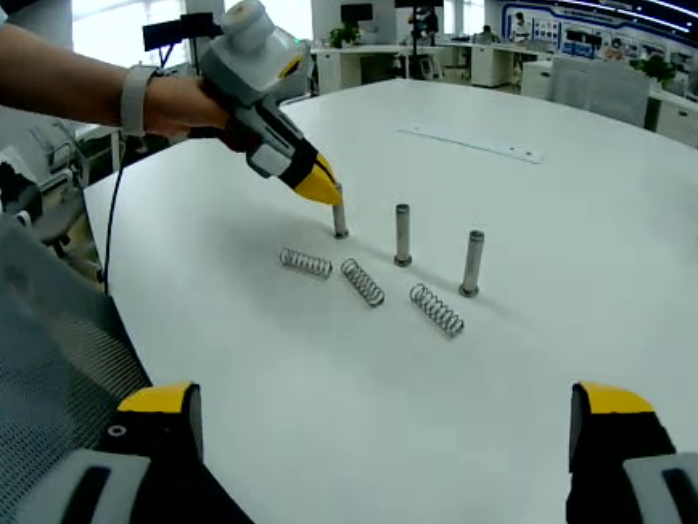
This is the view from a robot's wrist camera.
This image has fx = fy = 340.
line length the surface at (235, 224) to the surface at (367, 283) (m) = 0.204
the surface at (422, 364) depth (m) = 0.228
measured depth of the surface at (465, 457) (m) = 0.169
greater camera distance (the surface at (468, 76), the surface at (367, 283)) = surface at (468, 76)
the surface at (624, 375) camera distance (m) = 0.181
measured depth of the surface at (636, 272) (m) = 0.259
